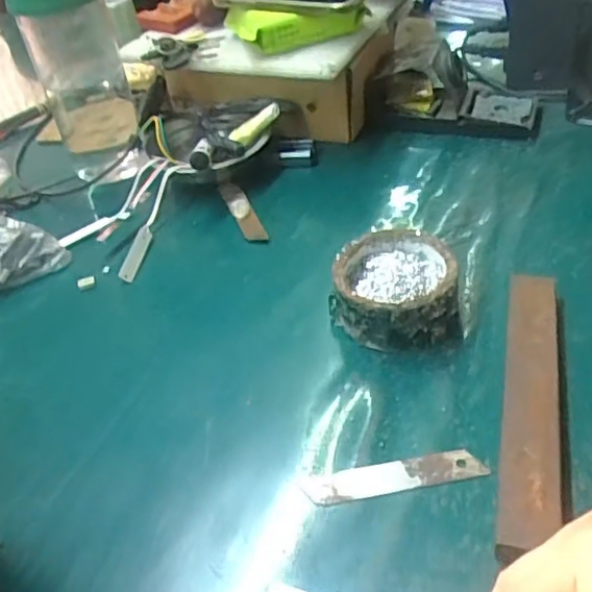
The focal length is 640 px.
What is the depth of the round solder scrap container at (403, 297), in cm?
43.9
